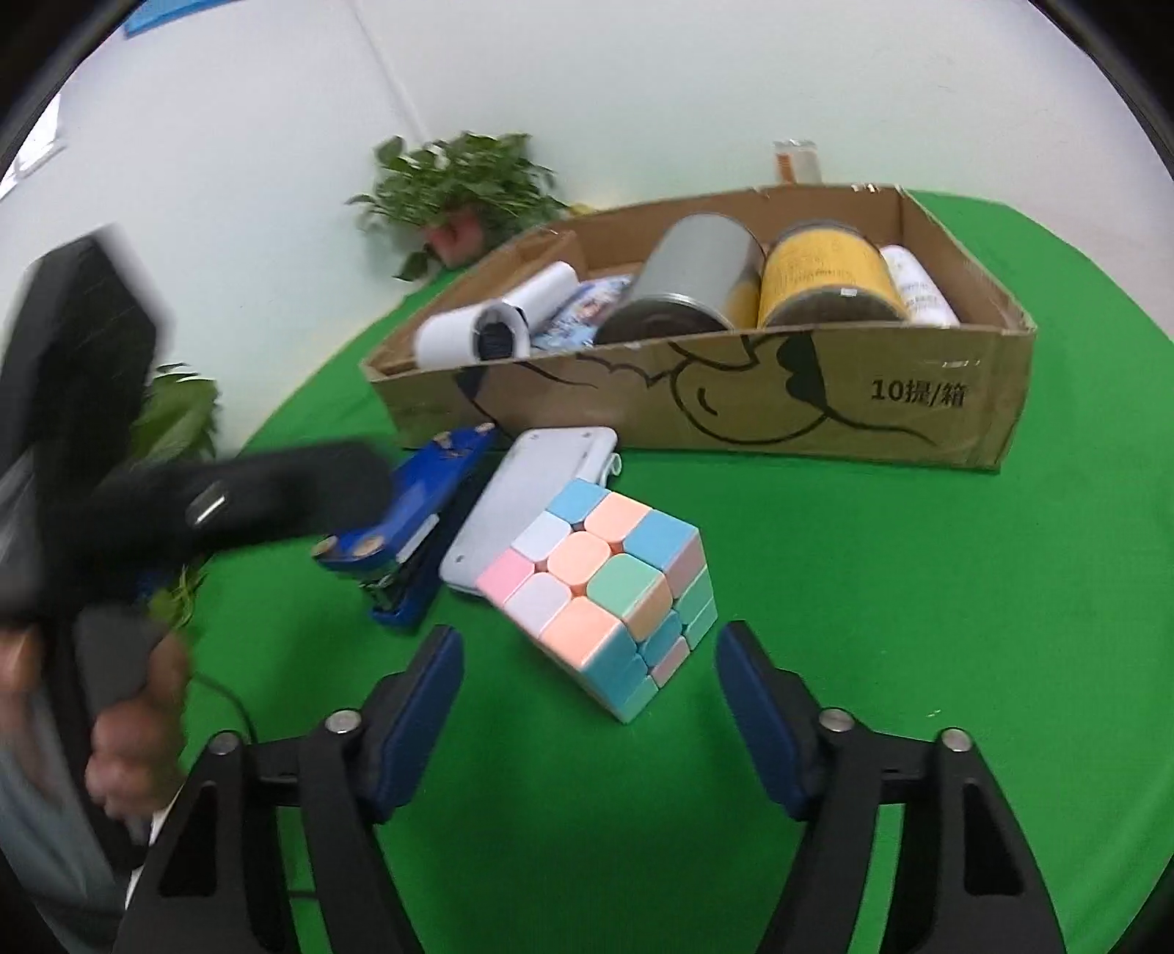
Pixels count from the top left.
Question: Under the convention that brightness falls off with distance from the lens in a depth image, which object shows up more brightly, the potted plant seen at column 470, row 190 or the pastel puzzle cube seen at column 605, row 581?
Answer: the pastel puzzle cube

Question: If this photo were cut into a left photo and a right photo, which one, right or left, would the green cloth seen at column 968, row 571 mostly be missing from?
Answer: left

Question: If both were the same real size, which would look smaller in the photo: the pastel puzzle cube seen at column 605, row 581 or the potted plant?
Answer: the potted plant

